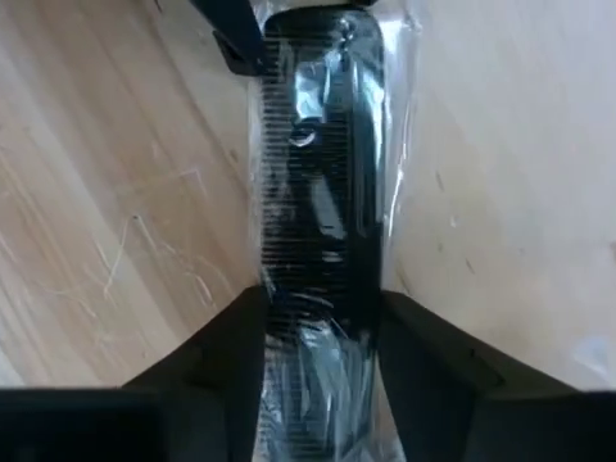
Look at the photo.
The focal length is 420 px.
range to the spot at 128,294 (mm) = 84
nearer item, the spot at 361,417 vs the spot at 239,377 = spot at 239,377
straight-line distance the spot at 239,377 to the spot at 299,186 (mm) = 36
